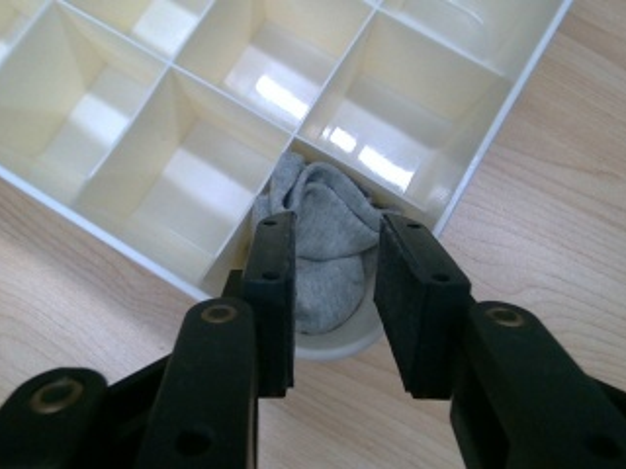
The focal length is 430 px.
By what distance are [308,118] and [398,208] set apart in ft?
0.166

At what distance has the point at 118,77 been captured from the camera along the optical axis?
21.5 cm

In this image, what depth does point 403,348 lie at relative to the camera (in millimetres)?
84

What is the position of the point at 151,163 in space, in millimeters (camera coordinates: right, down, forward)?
(-75, -33, 195)

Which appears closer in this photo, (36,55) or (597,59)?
(36,55)

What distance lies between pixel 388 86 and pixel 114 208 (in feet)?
0.474

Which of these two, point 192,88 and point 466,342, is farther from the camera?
point 192,88

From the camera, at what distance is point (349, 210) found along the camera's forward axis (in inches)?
6.55

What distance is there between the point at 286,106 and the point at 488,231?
0.384 ft

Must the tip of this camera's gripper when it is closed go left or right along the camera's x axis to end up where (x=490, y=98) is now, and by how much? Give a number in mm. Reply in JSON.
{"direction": "right", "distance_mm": 64}

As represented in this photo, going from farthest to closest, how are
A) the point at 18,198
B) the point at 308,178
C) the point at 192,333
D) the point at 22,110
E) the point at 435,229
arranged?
the point at 18,198
the point at 22,110
the point at 308,178
the point at 435,229
the point at 192,333

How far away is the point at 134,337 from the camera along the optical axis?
0.197 metres

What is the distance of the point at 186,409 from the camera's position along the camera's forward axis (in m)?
0.051

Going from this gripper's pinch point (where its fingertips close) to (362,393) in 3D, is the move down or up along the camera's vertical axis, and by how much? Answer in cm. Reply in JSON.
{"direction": "down", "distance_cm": 6.7}

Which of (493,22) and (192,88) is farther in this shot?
(493,22)

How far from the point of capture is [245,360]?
0.060 meters

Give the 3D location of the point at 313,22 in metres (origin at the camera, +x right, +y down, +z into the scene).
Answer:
(0.000, -0.102, 0.204)

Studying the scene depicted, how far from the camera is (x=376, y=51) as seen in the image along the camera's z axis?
0.641 ft

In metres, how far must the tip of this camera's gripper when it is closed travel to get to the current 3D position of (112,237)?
0.067

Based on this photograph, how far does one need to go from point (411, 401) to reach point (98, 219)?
156mm

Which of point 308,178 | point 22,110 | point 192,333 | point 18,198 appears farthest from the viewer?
point 18,198

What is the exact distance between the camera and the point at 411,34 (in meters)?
0.173

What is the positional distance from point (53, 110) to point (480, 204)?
212 millimetres

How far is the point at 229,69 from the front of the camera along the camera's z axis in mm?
215

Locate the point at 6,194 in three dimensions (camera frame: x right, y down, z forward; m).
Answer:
(-0.152, -0.020, 0.206)

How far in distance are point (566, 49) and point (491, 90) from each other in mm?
86

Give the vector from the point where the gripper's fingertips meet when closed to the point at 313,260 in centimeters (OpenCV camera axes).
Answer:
(-0.6, 0.4, 5.3)
